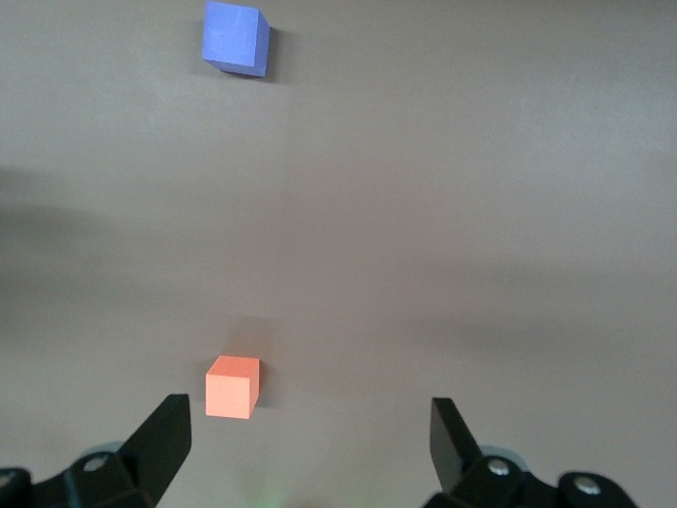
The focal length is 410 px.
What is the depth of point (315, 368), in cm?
60.3
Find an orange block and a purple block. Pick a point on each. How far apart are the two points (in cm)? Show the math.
Orange block: pixel (233, 386), depth ~ 54.9 cm
Purple block: pixel (234, 37), depth ~ 44.9 cm
Difference in the image plane ~ 41.8 cm
Depth difference = 54.9 - 44.9 = 10.0 cm
Straight-line distance = sqrt(difference in the image plane**2 + depth difference**2) = sqrt(41.8**2 + 10.0**2) = 43.0 cm
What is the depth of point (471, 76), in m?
0.508
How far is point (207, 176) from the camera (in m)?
0.543
